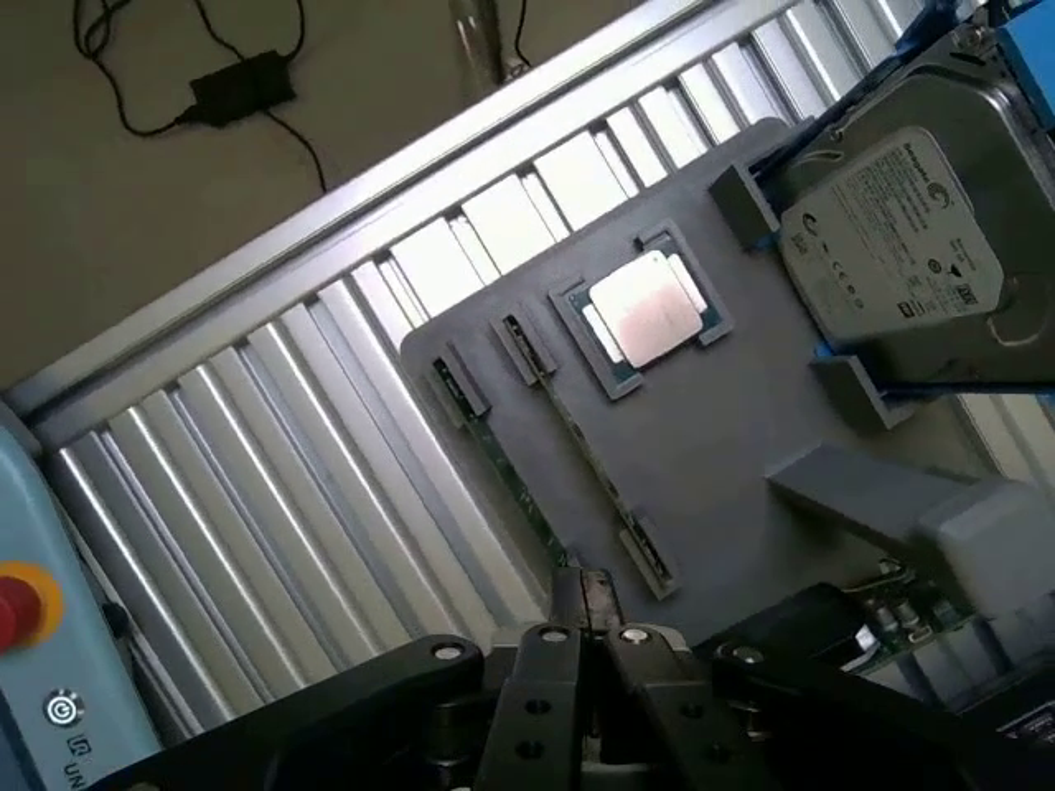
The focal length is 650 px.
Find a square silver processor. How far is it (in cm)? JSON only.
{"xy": [650, 305], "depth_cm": 28.5}
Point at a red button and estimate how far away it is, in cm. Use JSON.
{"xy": [27, 610], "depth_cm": 26.3}
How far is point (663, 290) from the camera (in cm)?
28.4
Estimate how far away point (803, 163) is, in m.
0.24
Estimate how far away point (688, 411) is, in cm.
30.0
